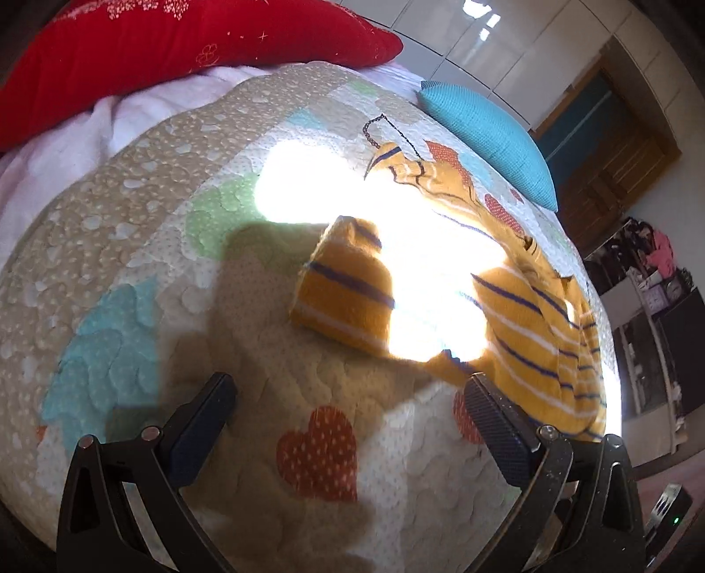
Please tell me the depth of the spot at pixel (530,102) as seen from the camera.
=> By my estimate, the spot at pixel (530,102) is 50.7 inches from the camera.
Please tell me the depth of the spot at pixel (457,336) as seen from the camera.
=> By my estimate, the spot at pixel (457,336) is 5.3 inches from the camera.
Please tell me the depth of the spot at pixel (471,303) as seen from the camera.
=> By my estimate, the spot at pixel (471,303) is 5.9 inches from the camera.
Please tell me the depth of the spot at pixel (462,399) as seen from the camera.
=> By my estimate, the spot at pixel (462,399) is 6.2 inches from the camera.
Please tell me the depth of the spot at pixel (138,371) as seen from the camera.
=> By my estimate, the spot at pixel (138,371) is 3.4 inches from the camera.
